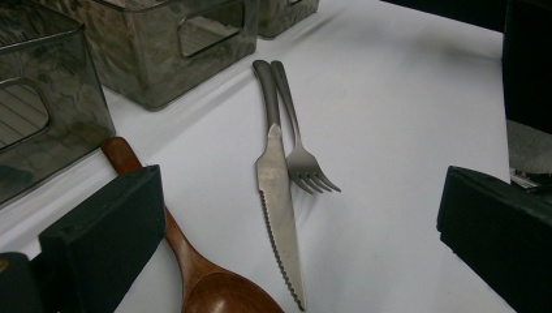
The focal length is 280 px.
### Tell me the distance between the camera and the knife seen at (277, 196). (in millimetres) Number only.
178

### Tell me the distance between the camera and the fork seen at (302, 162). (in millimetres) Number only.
202

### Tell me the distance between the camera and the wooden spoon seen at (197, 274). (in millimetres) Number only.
129

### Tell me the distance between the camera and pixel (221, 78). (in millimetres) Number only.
268

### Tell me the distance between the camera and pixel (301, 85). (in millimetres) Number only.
278

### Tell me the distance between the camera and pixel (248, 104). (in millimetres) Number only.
246

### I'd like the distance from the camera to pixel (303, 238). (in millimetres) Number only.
164

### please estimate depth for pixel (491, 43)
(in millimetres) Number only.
423

